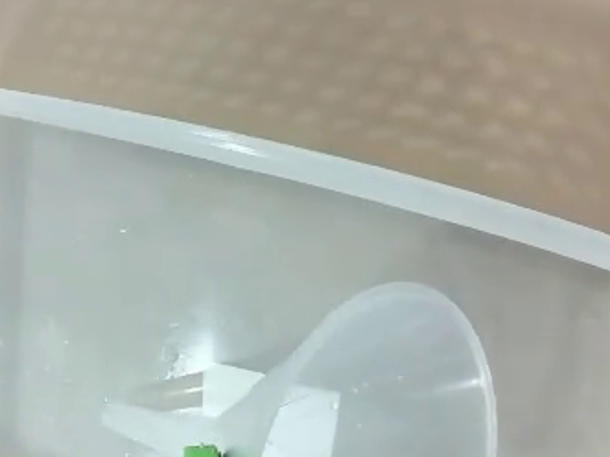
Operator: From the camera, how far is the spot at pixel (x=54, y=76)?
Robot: I'd say 22.9 cm.
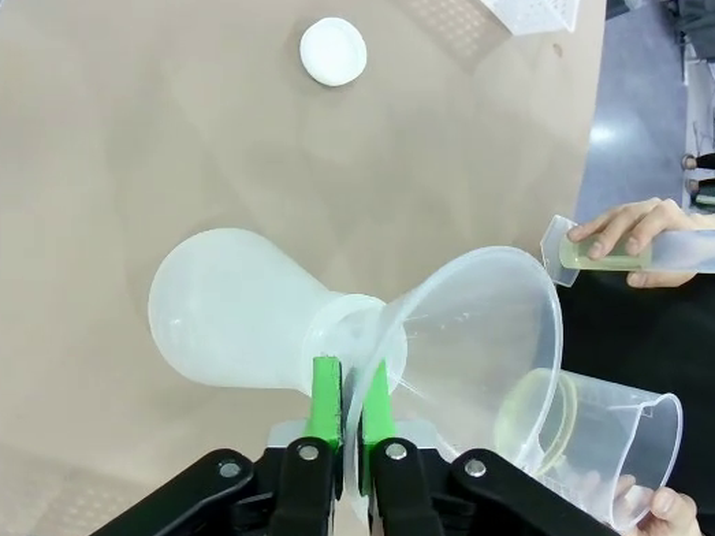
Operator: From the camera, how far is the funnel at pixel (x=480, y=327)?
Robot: I'd say 17.9 cm.
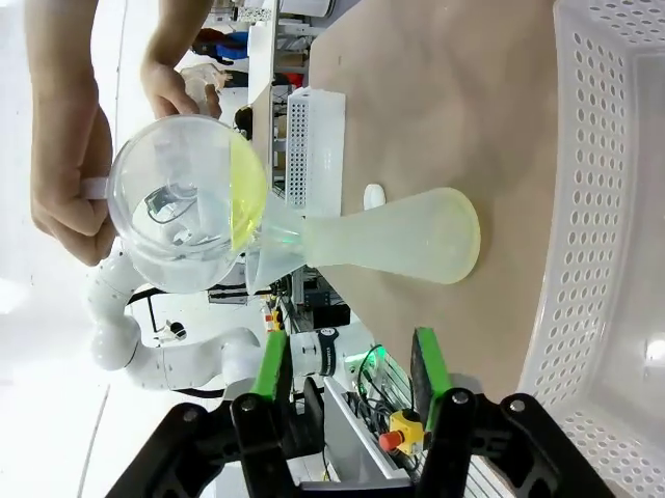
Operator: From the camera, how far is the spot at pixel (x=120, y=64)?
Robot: I'd say 352.5 cm.
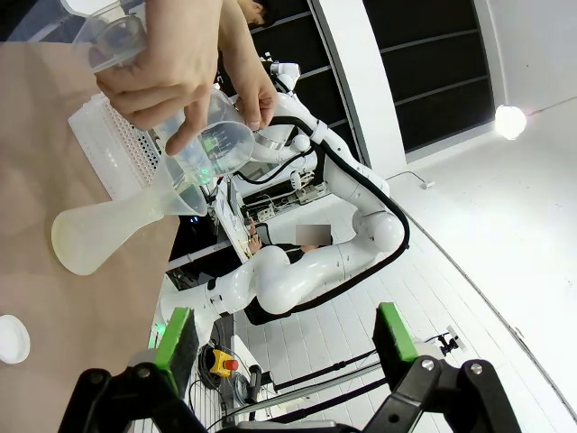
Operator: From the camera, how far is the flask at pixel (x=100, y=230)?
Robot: I'd say 40.1 cm.
